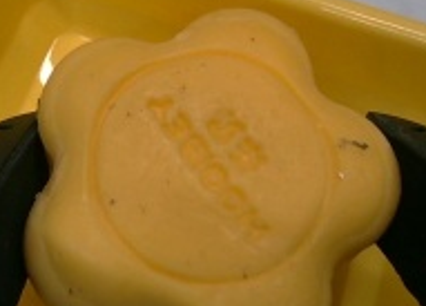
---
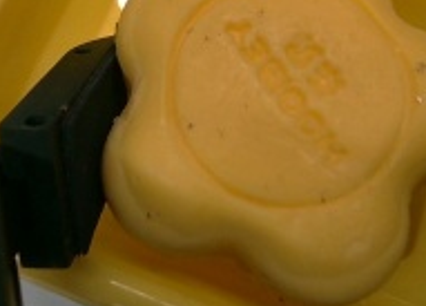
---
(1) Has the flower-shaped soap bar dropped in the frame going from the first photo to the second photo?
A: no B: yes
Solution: A
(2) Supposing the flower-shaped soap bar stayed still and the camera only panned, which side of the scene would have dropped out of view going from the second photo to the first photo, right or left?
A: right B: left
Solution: B
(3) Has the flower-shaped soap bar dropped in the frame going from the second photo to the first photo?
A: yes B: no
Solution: A
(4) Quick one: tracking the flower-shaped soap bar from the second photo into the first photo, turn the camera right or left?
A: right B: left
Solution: B
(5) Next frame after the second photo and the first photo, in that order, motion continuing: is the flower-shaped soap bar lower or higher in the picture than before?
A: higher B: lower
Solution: B
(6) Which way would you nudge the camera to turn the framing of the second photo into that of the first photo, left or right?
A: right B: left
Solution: A
